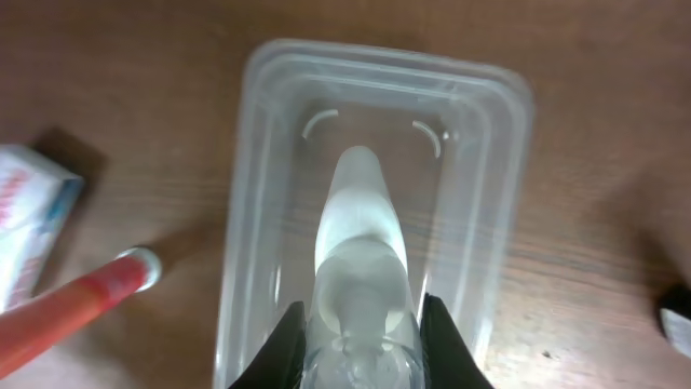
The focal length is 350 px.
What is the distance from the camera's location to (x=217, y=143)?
0.268 meters

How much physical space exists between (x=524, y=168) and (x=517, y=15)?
109mm

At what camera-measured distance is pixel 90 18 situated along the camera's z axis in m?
0.260

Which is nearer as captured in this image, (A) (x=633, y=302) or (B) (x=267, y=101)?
(B) (x=267, y=101)

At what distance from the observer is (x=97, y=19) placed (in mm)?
260

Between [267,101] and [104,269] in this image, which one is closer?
[267,101]

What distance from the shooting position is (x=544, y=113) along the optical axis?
256 mm

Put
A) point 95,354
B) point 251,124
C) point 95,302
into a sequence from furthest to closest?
point 95,354 > point 95,302 > point 251,124

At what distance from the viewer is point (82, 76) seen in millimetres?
266

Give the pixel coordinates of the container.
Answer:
(247, 195)

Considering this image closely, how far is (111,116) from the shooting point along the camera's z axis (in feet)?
0.880

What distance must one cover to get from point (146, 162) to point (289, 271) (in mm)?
141

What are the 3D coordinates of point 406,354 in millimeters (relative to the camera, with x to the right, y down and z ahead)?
(12, 30, 65)

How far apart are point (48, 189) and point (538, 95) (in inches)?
14.19

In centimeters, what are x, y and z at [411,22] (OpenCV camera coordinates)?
(5.0, -12.4, 25.2)

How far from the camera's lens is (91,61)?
264mm

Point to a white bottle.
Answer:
[356, 238]

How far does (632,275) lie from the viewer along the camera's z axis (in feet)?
0.876

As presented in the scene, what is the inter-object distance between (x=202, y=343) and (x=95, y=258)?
11.1 cm
